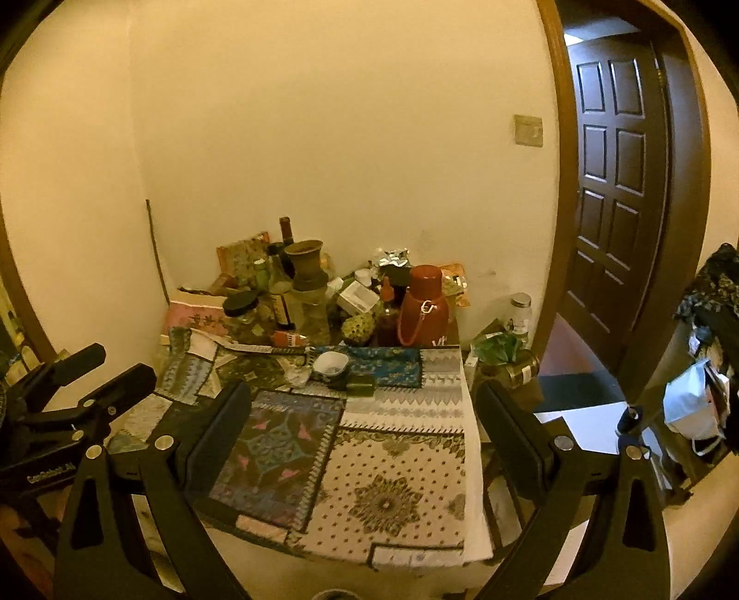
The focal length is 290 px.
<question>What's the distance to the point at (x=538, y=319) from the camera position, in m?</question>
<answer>0.84 metres</answer>
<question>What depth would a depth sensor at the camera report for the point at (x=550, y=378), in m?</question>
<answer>1.26 metres</answer>
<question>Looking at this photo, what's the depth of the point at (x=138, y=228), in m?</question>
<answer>0.85 metres</answer>
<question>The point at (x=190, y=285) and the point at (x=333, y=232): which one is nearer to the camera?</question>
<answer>The point at (x=333, y=232)</answer>
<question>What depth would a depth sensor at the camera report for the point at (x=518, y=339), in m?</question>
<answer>0.74 metres</answer>
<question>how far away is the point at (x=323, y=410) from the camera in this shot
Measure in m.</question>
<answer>0.50 metres</answer>
